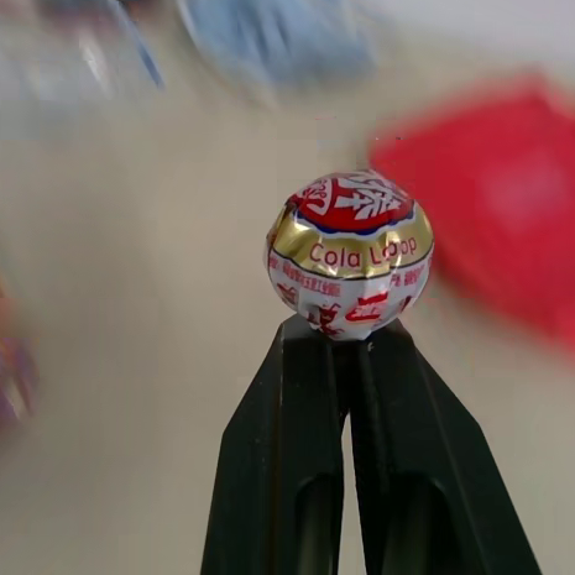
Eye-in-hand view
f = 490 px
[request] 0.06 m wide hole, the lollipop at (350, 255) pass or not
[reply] Yes.
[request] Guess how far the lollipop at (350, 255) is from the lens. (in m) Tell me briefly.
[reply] Along the camera's viewing axis, the lollipop at (350, 255) is 0.070 m out.
